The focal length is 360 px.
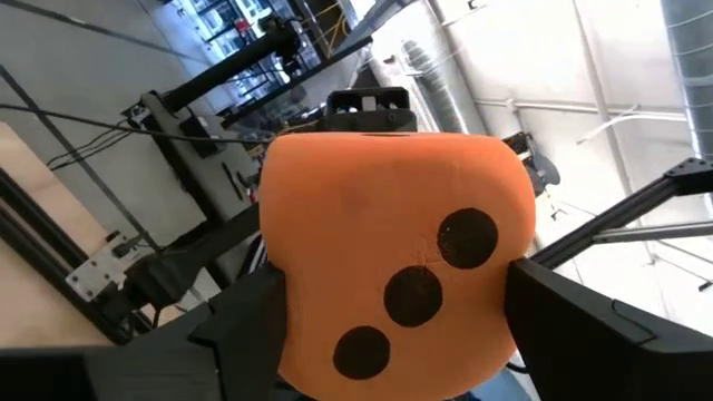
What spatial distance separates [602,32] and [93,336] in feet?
9.73

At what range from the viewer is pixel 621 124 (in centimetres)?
260.8

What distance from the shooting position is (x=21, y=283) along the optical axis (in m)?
0.50

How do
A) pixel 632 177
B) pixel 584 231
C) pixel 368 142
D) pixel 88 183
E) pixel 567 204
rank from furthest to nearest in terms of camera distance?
pixel 567 204
pixel 632 177
pixel 88 183
pixel 584 231
pixel 368 142

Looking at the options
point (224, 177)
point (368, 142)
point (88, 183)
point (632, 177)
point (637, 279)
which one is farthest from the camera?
point (637, 279)

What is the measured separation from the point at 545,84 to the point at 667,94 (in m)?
1.02

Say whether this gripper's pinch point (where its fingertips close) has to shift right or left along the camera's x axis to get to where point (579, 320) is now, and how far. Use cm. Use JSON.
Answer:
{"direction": "right", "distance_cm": 3.3}

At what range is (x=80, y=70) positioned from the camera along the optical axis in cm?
249.8

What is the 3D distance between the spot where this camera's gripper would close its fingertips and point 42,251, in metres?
0.65

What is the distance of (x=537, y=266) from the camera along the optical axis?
0.310ft

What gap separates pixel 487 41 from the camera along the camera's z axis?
3445mm

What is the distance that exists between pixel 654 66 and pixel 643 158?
0.74 metres

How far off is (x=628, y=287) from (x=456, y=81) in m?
2.73

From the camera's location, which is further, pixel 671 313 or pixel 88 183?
pixel 671 313

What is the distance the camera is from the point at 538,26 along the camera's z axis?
278.0cm

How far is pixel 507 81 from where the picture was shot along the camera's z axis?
353.9 centimetres

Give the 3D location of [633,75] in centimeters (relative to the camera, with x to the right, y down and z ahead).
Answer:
(176.2, -83.0, 229.6)

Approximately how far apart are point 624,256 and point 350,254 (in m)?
3.91

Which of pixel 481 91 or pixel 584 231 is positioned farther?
pixel 481 91

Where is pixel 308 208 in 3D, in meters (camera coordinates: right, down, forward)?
(-0.013, 0.001, 0.090)

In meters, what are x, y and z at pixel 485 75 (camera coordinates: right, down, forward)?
(1.325, -1.359, 3.785)

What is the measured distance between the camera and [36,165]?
24.66 inches

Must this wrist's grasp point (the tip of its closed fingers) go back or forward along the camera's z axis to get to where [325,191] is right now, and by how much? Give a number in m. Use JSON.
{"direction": "back", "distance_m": 0.020}

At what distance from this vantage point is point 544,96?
318.1 centimetres

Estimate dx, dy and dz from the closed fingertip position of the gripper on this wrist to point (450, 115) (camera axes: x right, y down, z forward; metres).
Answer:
(1.079, -1.080, 4.194)

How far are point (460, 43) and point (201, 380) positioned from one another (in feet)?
14.23
